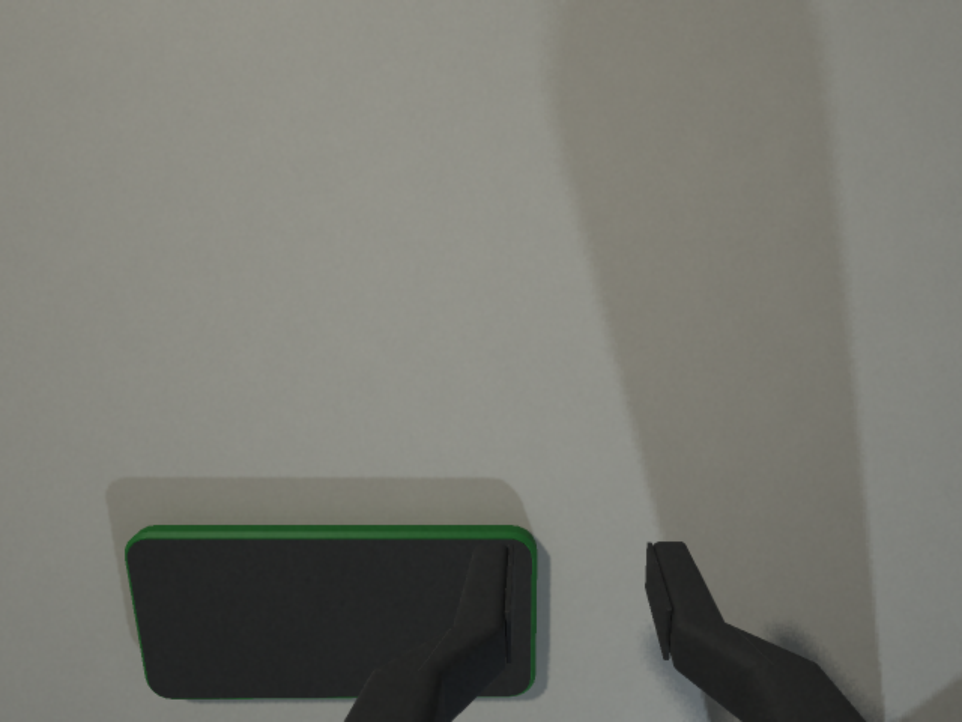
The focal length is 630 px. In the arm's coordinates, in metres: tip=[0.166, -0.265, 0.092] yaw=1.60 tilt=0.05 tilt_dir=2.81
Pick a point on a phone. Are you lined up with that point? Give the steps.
Phone: pixel (308, 605)
Going straight down, the gripper lands at: (563, 454)
Error right in the picture ≈ -0.095 m
Error up in the picture ≈ -0.053 m
Picture right, in the arm's axes = (cos(yaw), sin(yaw)) = (cos(1.60), sin(1.60)) = (-0.029, 1.000)
Picture up, in the arm's axes = (-sin(yaw), cos(yaw)) = (-1.000, -0.029)
Move = error right × picture right + error up × picture up = -0.095 × (-0.029, 1.000) + (-0.053) × (-1.000, -0.029) = (0.056, -0.093) m
Goal = tip + move = (0.166, -0.265) + (0.056, -0.093) = (0.222, -0.358) m
Length of the move = √(0.056² + (-0.093)²) = 0.109 m
Lined up (within 0.02 m)? 0.109 ≥ 0.02, so no
